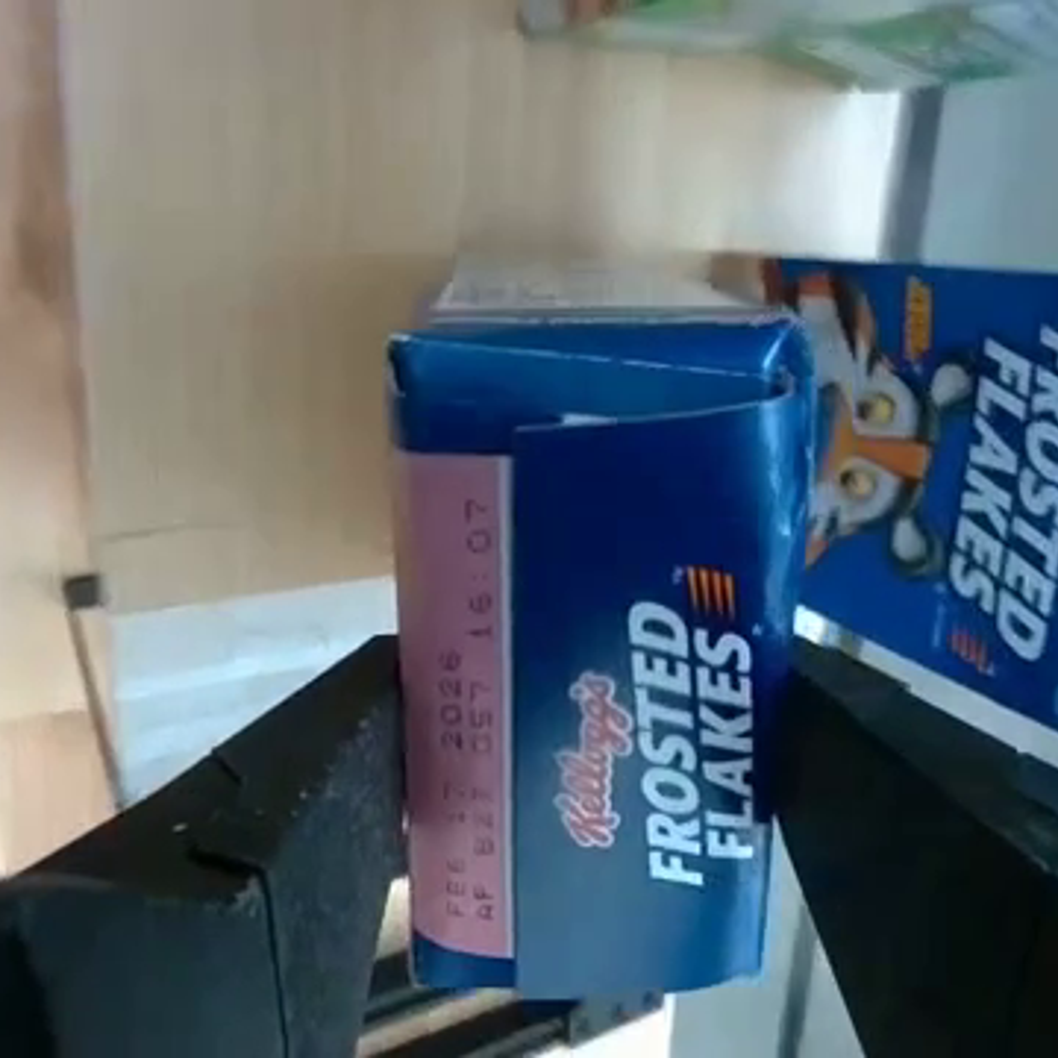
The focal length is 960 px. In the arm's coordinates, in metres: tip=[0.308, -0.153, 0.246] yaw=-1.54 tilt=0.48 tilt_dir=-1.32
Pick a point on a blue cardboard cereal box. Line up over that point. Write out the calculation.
Blue cardboard cereal box: pixel (595, 636)
Going straight down, the gripper lands at: (610, 683)
Error right in the image ≈ -0.011 m
Error up in the image ≈ 0.013 m
Image right, in the arm's axes = (cos(yaw), sin(yaw)) = (cos(-1.54), sin(-1.54)) = (0.031, -1.000)
Image up, in the arm's axes = (-sin(yaw), cos(yaw)) = (1.000, 0.031)
Move = error right × image right + error up × image up = -0.011 × (0.031, -1.000) + 0.013 × (1.000, 0.031) = (0.013, 0.011) m
Target = tip + move = (0.308, -0.153) + (0.013, 0.011) = (0.321, -0.142) m
Length of the move = √(0.013² + 0.011²) = 0.017 m
Lined up before the move (within 0.02 m)? 0.017 < 0.02, so yes
